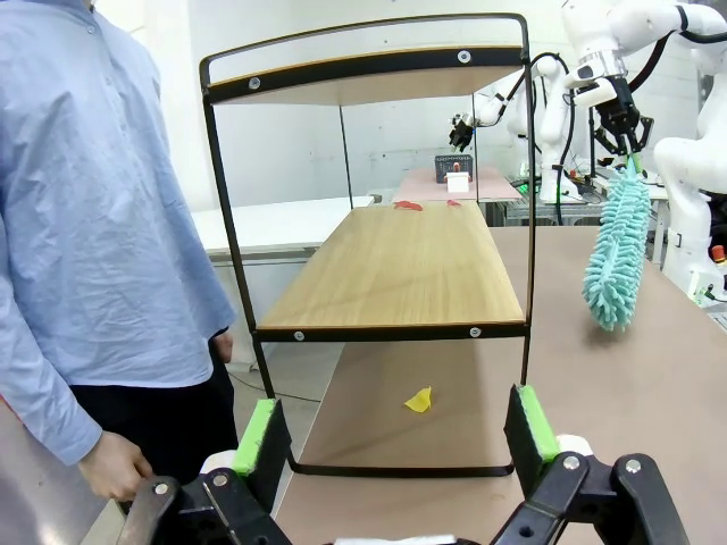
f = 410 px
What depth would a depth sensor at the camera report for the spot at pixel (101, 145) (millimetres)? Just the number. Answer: 390
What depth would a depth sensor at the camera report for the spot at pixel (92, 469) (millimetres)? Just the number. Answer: 362
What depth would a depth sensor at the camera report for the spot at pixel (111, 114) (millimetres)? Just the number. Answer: 407
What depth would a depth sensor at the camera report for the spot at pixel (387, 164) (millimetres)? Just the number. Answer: 3543
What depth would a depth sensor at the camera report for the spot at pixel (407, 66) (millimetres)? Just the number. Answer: 216
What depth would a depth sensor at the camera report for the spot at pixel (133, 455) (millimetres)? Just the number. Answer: 415
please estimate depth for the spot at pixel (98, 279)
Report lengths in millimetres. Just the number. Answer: 403
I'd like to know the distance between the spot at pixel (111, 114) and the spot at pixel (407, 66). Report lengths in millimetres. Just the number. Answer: 390
